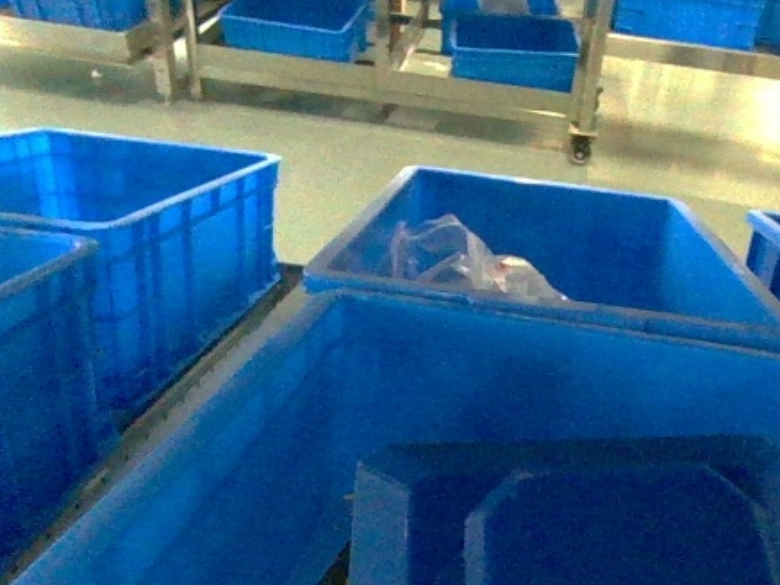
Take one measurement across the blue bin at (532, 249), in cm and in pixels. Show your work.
Real size: about 33.9 cm
Edge pixels: (351, 226), (754, 279)
Apparent size = sqrt((754 - 351)^2 + (279 - 226)^2) = 406 px
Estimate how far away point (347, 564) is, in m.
0.070
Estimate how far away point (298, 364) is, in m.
0.405
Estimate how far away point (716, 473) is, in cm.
7.0
